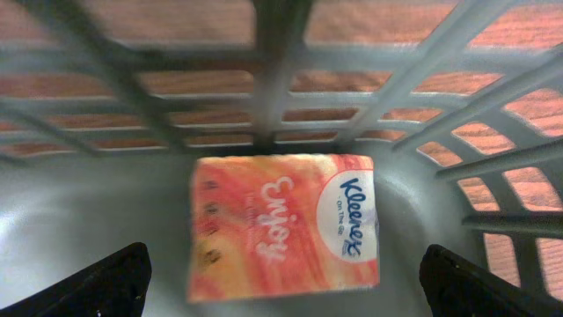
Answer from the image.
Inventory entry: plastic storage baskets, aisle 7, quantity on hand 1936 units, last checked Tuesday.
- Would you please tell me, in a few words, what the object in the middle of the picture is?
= An orange Kleenex tissue pack
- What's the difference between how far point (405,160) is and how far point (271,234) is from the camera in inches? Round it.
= 1
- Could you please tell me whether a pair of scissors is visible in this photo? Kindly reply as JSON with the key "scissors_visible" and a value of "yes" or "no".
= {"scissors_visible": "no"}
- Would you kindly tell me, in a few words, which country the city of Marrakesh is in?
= Morocco
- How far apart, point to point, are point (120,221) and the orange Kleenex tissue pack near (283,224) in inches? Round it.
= 3
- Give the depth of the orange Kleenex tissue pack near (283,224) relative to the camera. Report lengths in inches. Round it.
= 4
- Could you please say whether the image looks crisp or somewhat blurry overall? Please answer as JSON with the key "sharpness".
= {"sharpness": "somewhat blurry"}
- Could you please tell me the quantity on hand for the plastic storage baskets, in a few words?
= 1936 units
